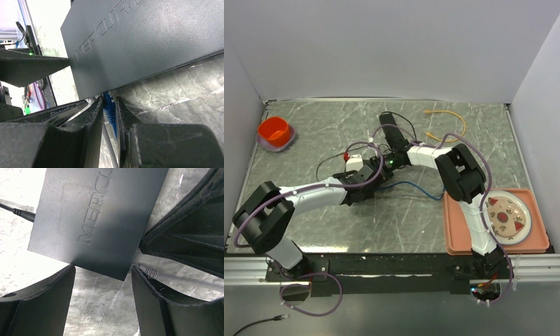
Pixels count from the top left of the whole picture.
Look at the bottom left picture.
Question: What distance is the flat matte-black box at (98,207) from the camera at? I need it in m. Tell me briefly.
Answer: The depth is 0.136 metres.

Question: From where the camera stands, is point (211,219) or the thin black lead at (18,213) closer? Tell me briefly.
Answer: That's point (211,219).

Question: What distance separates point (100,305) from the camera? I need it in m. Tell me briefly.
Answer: About 0.185 metres from the camera.

